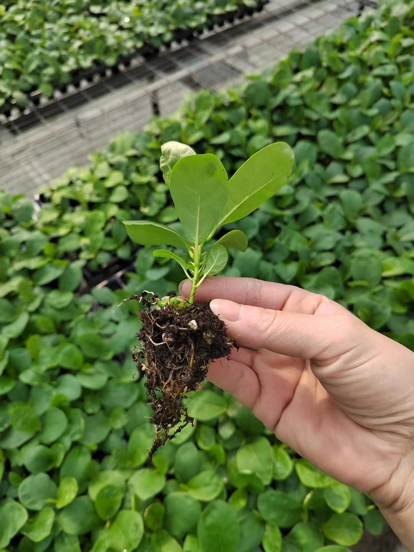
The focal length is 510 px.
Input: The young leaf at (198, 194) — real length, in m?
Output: 0.035 m
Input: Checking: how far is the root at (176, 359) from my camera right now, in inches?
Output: 8.5 in
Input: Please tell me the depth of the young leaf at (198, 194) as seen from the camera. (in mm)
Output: 205 mm
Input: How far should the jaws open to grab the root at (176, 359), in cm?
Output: 3.9 cm
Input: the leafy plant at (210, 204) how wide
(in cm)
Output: 7.2 cm
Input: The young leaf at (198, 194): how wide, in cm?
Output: 2.2 cm
